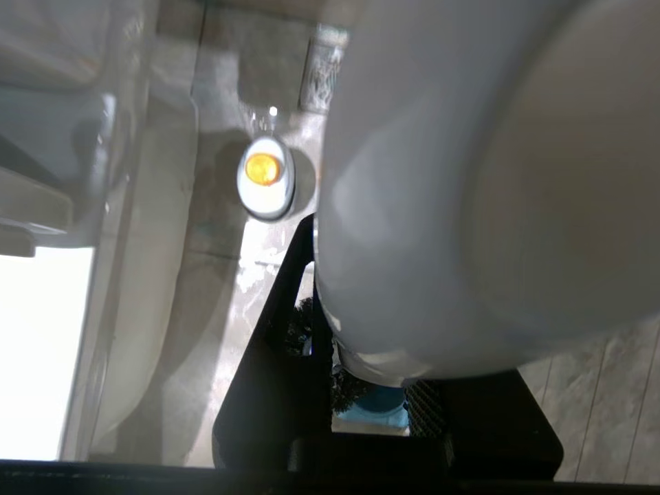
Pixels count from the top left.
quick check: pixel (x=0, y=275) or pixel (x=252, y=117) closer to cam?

The closer one is pixel (x=0, y=275).

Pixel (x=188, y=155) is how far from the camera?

Pixel (x=188, y=155) sits about 64.1 cm away.

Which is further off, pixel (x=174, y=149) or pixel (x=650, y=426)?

Pixel (x=650, y=426).

